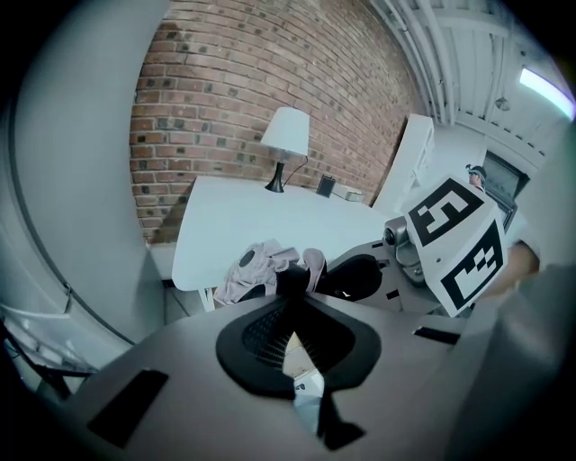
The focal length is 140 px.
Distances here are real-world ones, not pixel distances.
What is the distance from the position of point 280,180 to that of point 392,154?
5.135 feet

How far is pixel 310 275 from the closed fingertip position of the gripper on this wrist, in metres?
0.019

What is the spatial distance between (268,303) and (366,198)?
170.2cm

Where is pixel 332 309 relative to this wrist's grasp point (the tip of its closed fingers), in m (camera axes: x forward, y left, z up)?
(-0.036, -0.020, 0.002)

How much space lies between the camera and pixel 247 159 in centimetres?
64.1

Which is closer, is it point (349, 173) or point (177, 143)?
point (177, 143)

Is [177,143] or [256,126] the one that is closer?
[177,143]

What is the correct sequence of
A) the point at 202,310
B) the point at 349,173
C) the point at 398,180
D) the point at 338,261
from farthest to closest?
the point at 398,180 > the point at 349,173 > the point at 202,310 > the point at 338,261

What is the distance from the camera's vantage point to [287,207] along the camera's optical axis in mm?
510

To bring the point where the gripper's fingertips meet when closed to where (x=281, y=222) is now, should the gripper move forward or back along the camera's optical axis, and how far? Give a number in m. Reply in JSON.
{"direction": "forward", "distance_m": 0.287}

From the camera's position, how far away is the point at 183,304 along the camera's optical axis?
0.674 metres

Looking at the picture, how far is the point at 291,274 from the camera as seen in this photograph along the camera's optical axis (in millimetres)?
111

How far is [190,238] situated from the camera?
239 mm

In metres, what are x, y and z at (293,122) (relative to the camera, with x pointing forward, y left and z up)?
(0.450, -0.027, 0.405)

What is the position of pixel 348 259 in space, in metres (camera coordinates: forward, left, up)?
(0.160, -0.078, -0.042)

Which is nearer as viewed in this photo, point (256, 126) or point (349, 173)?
point (256, 126)

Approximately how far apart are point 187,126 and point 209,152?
0.153 m

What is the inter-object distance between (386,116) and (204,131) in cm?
149.6

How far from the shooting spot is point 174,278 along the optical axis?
0.160m

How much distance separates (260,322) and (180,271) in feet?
0.604

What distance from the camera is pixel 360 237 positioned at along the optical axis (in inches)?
18.22

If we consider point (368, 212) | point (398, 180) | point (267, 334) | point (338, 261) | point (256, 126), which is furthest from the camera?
point (398, 180)

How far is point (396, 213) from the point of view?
129.7 centimetres

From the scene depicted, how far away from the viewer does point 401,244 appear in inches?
4.35

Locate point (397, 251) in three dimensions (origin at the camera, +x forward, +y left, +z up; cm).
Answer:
(11.1, -10.9, -2.5)

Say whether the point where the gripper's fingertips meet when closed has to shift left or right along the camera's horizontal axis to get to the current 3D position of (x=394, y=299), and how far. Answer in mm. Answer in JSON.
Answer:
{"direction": "right", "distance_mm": 80}

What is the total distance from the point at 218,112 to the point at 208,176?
29.8 cm
